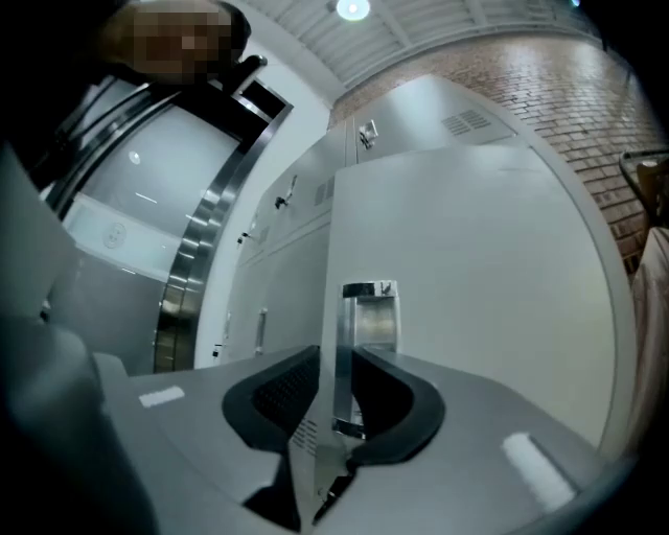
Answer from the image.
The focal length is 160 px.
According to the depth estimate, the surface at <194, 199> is sixty-eight centimetres from the camera.
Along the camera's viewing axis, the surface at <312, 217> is thirty-three centimetres out.
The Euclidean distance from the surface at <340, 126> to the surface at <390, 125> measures twenty-six centimetres.
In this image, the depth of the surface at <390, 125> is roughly twenty-six centimetres.
